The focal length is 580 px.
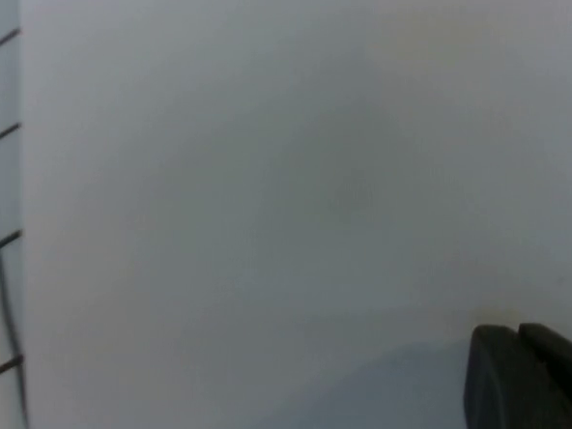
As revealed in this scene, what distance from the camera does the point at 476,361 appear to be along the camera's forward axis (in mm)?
108

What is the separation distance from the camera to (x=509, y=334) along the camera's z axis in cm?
10.5

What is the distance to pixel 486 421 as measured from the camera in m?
0.10

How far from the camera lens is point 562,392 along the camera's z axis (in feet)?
0.28

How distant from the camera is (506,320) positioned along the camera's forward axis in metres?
0.12

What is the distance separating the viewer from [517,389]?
0.280ft
